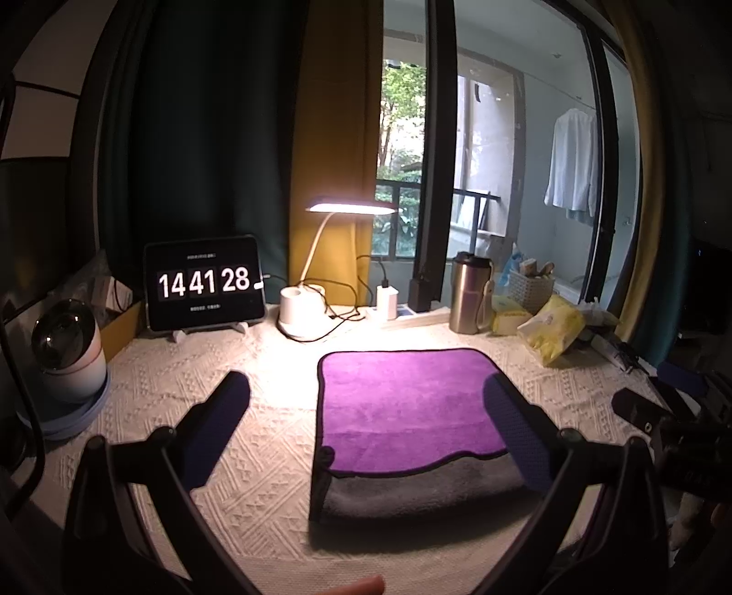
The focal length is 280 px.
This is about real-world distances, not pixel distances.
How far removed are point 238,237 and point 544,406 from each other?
63.5 cm

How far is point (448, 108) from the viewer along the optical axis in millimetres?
597

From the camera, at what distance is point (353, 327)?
565 millimetres

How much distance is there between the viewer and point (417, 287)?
57.9cm

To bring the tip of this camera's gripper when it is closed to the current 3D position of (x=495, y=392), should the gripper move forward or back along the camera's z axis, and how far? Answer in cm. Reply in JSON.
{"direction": "back", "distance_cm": 3.3}

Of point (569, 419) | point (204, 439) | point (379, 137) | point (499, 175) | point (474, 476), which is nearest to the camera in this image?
point (204, 439)

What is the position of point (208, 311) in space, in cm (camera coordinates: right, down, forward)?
(-30.0, 2.9, 48.0)

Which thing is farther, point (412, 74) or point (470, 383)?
point (412, 74)

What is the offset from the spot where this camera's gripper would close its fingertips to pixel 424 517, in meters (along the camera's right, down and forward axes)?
(0.052, 0.155, 0.049)

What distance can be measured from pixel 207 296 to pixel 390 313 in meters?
0.363

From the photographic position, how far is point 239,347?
1.481 feet

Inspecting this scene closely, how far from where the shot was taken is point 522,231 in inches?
86.61

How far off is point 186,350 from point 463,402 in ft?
1.490

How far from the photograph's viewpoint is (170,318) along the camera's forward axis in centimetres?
43.7

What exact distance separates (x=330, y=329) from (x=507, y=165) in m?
2.362

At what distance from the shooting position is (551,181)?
1619 millimetres

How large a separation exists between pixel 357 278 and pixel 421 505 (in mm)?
463

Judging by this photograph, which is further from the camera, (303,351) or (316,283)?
(316,283)

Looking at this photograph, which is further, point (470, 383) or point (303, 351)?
point (303, 351)

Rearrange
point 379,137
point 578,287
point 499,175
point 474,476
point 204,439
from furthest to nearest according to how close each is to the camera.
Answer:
point 499,175
point 578,287
point 379,137
point 474,476
point 204,439

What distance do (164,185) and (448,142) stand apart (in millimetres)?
684

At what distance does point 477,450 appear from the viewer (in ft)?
0.882

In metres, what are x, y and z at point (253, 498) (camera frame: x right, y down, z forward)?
(-0.105, 0.191, 0.199)

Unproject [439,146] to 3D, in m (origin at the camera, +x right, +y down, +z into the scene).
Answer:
(0.195, -0.387, 0.633)

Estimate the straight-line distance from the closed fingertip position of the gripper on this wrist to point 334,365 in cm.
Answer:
31.2

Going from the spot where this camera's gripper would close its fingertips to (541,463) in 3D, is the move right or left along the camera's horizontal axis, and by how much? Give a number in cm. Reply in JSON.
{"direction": "right", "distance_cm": 5.3}

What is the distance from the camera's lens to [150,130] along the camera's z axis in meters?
0.377
